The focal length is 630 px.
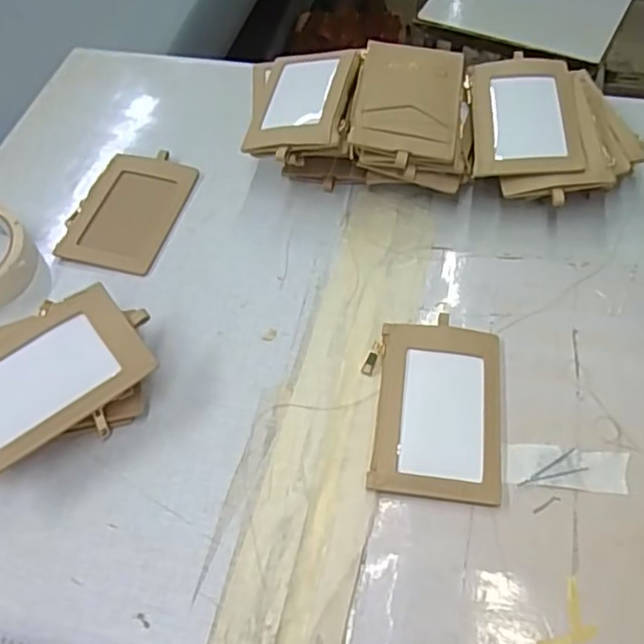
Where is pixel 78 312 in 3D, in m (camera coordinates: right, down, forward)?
(-0.149, -0.006, 0.386)

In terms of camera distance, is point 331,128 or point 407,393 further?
point 331,128

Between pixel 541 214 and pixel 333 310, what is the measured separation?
17.3 cm

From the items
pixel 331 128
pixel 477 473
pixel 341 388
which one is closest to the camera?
pixel 477 473

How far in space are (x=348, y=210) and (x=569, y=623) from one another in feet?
1.003

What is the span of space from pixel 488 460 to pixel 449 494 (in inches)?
1.18

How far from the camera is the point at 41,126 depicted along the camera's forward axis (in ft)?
1.823

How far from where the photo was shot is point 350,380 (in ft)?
1.309

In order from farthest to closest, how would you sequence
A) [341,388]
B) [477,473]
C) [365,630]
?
[341,388], [477,473], [365,630]

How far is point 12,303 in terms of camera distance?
45.2cm

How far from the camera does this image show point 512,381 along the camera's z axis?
0.389 m

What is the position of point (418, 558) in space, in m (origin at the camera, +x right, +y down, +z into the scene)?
(0.052, 0.127, 0.339)

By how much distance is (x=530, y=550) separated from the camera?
0.337 meters

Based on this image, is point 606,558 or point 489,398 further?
point 489,398

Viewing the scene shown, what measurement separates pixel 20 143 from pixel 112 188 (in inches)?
4.81

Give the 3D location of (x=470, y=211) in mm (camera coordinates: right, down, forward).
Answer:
(111, -82, 471)

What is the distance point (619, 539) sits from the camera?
13.26 inches

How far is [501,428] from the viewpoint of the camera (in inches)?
14.68

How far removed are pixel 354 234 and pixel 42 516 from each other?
27.5cm

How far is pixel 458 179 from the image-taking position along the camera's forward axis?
449 millimetres

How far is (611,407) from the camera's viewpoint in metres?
0.374

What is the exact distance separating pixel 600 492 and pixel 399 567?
11.9cm

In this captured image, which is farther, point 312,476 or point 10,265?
point 10,265
